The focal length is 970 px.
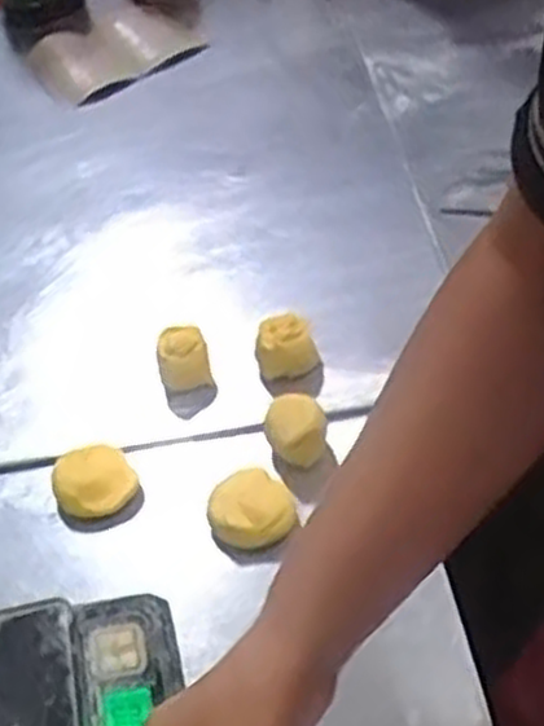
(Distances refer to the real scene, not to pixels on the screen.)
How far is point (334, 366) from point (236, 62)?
478mm

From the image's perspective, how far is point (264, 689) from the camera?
44.0 centimetres

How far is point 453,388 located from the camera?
459 millimetres

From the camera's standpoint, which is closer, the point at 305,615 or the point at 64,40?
the point at 305,615

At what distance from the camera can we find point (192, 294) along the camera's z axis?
85.2cm

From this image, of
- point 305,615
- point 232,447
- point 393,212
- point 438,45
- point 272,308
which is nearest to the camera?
point 305,615

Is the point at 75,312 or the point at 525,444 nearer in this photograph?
the point at 525,444

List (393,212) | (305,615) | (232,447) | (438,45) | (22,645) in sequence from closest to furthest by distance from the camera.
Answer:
1. (305,615)
2. (22,645)
3. (232,447)
4. (393,212)
5. (438,45)

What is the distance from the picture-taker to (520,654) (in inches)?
29.79

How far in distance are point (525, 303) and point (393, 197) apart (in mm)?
493

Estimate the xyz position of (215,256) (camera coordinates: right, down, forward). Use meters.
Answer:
(-0.052, -0.096, 0.898)

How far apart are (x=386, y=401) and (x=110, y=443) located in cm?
33.4

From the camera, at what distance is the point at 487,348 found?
458 millimetres

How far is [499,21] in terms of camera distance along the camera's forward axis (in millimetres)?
1102

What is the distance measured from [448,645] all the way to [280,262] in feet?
1.278

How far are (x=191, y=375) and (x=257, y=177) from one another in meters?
0.283

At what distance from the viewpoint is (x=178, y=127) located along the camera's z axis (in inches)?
40.95

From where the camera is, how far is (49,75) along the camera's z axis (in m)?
1.113

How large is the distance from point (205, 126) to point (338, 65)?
0.556 ft

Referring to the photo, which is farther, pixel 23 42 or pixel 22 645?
pixel 23 42

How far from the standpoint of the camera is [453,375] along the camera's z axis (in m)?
0.459

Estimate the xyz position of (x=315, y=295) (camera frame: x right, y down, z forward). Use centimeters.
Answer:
(3.6, -5.6, 84.2)

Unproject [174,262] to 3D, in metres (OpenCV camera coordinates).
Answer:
(-0.090, -0.091, 0.896)
